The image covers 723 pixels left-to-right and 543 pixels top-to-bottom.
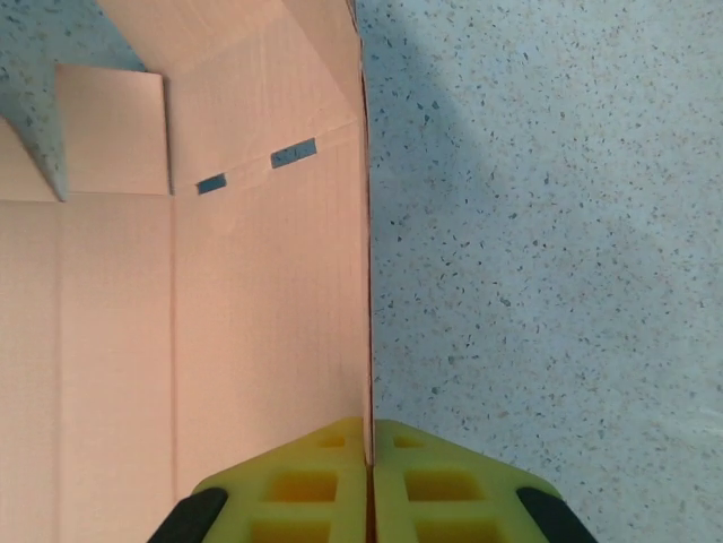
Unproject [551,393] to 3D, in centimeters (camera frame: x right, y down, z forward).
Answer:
(10.5, 6.5, 24.4)

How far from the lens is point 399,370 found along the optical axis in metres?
0.213

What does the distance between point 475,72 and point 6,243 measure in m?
0.227

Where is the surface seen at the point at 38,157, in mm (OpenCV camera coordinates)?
(-123, -45, 166)

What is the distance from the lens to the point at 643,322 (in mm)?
271

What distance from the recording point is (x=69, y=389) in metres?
0.164

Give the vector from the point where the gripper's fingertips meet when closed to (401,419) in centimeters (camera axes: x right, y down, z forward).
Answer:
(1.7, 3.4, 12.0)

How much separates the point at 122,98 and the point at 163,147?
0.88 inches

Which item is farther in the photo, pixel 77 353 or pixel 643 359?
pixel 643 359

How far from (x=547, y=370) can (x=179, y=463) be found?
19.0cm

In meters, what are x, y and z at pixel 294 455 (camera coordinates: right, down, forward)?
(-0.012, 0.030, 0.074)

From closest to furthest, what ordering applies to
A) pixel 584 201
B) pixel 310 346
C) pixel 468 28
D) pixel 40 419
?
pixel 310 346 < pixel 40 419 < pixel 468 28 < pixel 584 201

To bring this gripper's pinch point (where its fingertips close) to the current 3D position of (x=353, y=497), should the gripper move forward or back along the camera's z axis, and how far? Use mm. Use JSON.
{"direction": "back", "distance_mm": 31}

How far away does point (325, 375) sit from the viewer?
12.4cm

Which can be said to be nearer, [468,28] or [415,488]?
[415,488]

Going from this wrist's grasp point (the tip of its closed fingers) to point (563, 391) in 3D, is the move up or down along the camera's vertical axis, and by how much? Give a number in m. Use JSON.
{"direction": "down", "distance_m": 0.030}

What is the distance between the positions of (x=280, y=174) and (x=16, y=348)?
118mm

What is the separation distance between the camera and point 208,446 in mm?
163

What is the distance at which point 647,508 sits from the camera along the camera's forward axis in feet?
0.871

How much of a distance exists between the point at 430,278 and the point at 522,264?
0.188 feet

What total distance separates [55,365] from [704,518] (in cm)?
37.4

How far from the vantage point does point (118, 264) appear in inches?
6.70

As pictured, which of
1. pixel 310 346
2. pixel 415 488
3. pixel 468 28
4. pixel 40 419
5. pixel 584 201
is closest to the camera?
pixel 415 488

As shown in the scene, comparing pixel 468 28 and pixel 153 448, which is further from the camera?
pixel 468 28

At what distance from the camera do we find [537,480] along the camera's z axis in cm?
6.5

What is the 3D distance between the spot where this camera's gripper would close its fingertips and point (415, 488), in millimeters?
23

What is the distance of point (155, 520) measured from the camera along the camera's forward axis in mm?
172
